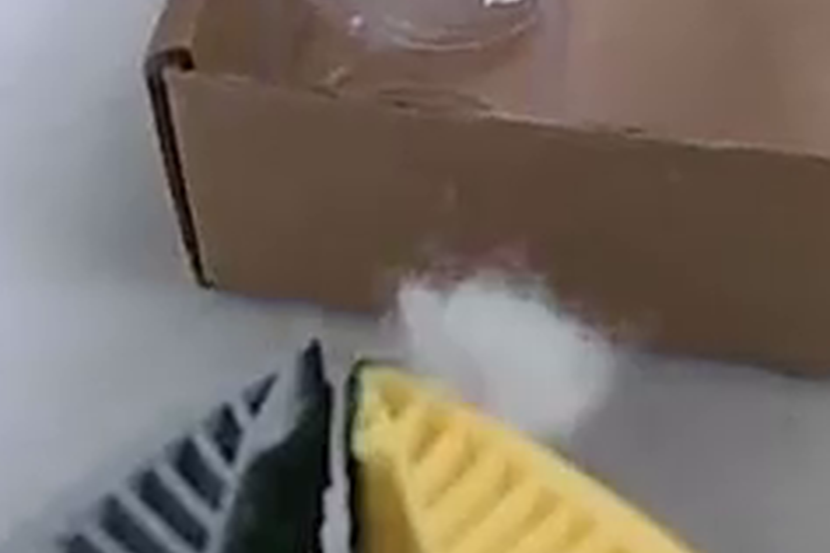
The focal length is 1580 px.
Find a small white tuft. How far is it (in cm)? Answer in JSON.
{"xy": [499, 348], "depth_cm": 21.8}
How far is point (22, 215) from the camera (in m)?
0.24
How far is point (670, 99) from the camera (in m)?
0.26
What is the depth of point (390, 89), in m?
0.21
